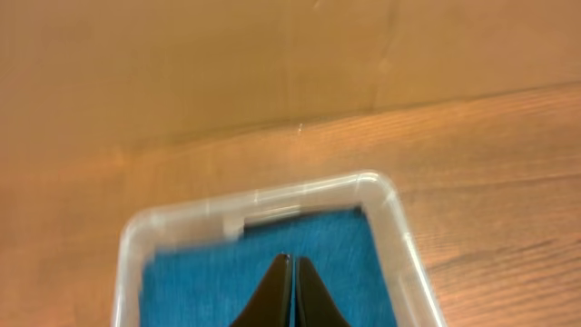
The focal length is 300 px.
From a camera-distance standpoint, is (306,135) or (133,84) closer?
(133,84)

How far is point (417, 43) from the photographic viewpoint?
1.387 ft

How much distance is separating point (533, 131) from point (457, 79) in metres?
0.148

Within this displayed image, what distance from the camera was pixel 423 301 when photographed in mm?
253

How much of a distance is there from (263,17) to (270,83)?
10.2 cm

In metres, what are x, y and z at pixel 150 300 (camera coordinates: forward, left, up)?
(0.273, 0.132, -0.127)

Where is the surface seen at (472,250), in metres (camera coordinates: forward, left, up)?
(0.390, -0.241, -0.115)

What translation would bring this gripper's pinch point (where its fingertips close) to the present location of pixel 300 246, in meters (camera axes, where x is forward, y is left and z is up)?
(0.184, -0.009, -0.044)

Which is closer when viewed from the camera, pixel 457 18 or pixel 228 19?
pixel 228 19

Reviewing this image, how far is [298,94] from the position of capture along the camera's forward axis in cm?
47.2

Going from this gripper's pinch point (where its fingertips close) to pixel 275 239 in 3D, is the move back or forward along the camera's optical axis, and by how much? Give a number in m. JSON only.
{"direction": "forward", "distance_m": 0.192}

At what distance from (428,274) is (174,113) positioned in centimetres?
43.7

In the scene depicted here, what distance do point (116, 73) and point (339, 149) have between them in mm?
342

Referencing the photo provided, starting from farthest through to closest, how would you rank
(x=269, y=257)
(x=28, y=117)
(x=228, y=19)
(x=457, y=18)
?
(x=28, y=117)
(x=457, y=18)
(x=228, y=19)
(x=269, y=257)

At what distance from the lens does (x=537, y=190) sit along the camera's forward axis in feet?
1.400

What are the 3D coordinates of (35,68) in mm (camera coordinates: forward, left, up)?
(368, 323, 121)

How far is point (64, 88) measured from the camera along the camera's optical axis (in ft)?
1.311

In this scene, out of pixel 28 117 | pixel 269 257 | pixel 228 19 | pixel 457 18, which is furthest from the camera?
pixel 28 117

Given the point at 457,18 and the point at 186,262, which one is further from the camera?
the point at 457,18

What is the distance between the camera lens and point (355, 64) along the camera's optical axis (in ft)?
1.442

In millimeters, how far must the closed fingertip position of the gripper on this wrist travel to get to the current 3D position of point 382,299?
196

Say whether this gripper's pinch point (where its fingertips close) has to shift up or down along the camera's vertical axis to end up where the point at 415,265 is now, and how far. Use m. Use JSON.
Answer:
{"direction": "down", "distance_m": 0.057}

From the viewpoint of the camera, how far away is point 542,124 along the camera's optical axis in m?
0.483

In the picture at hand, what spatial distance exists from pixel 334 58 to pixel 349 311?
329mm

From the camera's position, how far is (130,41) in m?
0.356

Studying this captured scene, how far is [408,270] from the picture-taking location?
0.896 ft

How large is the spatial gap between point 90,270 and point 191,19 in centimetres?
37.0
